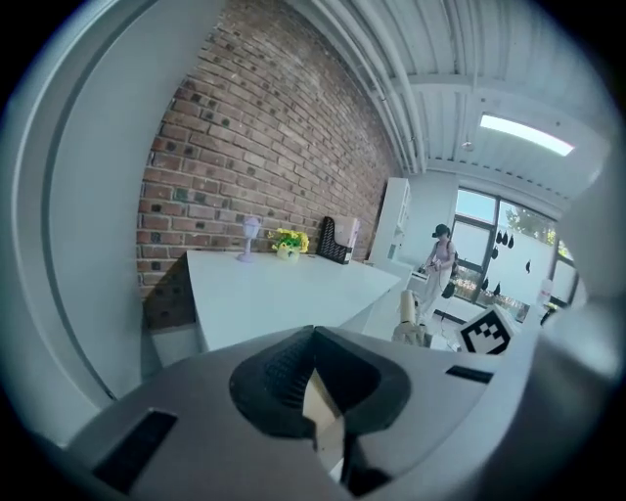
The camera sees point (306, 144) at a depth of 85 cm.
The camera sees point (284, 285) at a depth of 50 cm.
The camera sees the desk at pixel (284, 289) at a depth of 47 cm.
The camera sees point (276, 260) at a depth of 76 cm.
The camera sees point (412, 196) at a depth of 273 cm.
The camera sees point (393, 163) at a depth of 222 cm.
